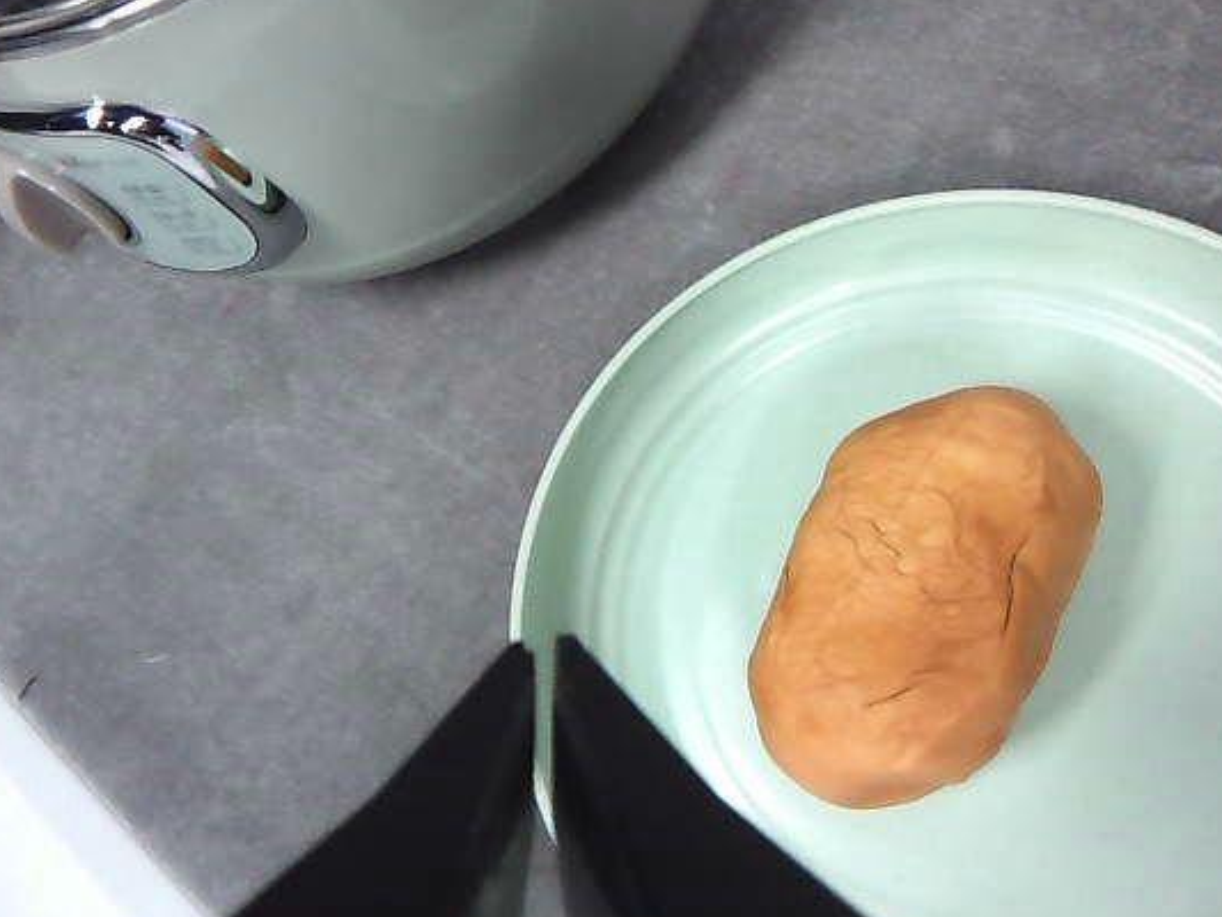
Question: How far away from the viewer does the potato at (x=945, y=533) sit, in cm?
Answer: ~19.5 centimeters.

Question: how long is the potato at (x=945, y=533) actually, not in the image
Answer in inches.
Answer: ~3.5 inches.

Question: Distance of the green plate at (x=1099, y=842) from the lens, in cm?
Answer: ~21.7 centimeters.

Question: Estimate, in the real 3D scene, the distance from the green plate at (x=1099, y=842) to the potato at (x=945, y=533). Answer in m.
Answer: ~0.081 meters.

